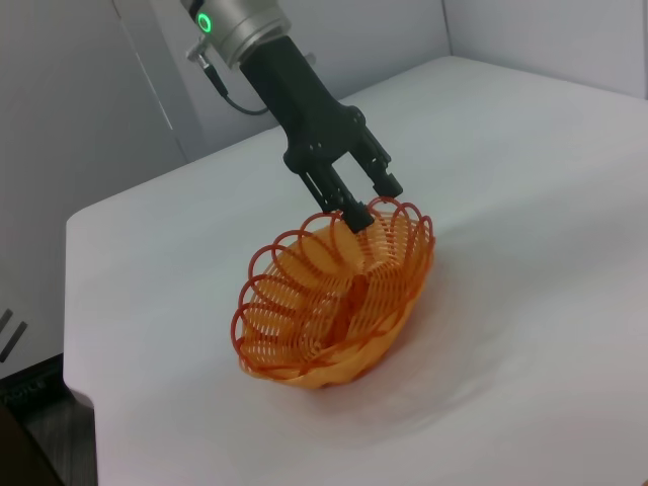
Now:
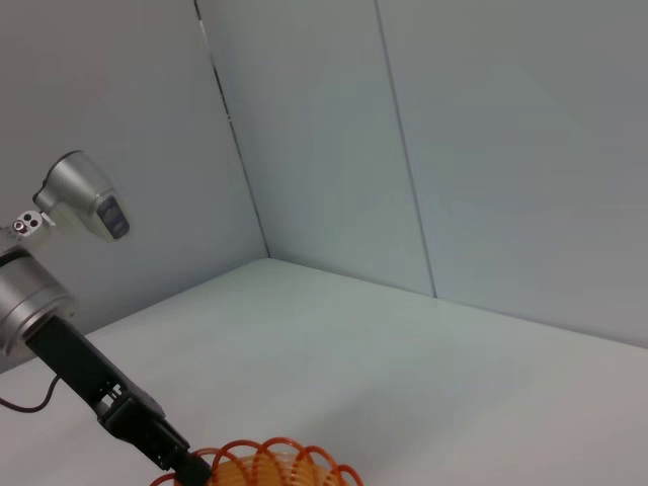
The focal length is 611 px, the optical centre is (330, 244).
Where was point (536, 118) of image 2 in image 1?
out of view
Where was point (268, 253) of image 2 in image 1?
[447, 52]
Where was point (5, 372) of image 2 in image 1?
[206, 157]
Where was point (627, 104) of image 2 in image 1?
out of view
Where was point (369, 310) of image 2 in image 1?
[562, 111]
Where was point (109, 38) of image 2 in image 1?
out of view
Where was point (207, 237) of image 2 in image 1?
[385, 33]
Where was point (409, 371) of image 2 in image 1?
[606, 173]
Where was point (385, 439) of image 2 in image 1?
[575, 235]
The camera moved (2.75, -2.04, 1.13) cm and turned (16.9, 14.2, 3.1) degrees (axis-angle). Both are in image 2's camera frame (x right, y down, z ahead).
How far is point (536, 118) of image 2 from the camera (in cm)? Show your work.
Same point in image 1: out of view, so can't triangulate
Estimated depth ~ 49.3 cm
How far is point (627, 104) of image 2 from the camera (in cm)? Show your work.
Same point in image 1: out of view, so can't triangulate
Estimated depth ~ 43.0 cm
